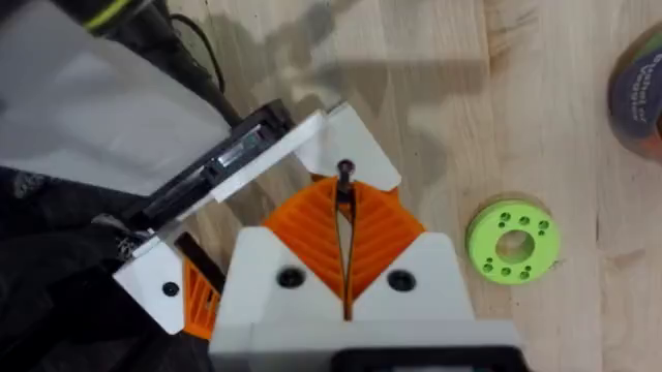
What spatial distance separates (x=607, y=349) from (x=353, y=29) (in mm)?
446

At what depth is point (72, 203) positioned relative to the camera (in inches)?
51.98

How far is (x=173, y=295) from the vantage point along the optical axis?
23.0cm

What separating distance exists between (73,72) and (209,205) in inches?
11.93

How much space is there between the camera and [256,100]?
378mm

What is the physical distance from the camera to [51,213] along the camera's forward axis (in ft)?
4.380

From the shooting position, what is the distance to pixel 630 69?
31.8 cm

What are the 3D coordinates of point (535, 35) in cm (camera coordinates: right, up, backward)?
(18.2, 13.2, -34.4)

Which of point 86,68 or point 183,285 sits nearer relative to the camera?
point 86,68

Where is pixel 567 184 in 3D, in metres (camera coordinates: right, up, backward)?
(0.231, -0.004, -0.377)

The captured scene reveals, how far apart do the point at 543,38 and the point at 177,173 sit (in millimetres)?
334

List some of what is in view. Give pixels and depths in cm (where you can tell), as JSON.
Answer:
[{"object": "black holder", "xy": [237, 156], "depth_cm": 19.4}, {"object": "lime green ring", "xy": [513, 245]}, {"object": "thin dark screw", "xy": [344, 169], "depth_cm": 19.4}, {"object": "bucket", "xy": [640, 88], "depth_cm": 30.0}]

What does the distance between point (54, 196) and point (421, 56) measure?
4.734 feet

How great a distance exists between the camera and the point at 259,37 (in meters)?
0.362

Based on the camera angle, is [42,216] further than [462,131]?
Yes

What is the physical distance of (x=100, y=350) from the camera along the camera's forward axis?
151.8 cm

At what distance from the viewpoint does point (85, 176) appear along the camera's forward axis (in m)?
0.153

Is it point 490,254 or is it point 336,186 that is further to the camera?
point 490,254
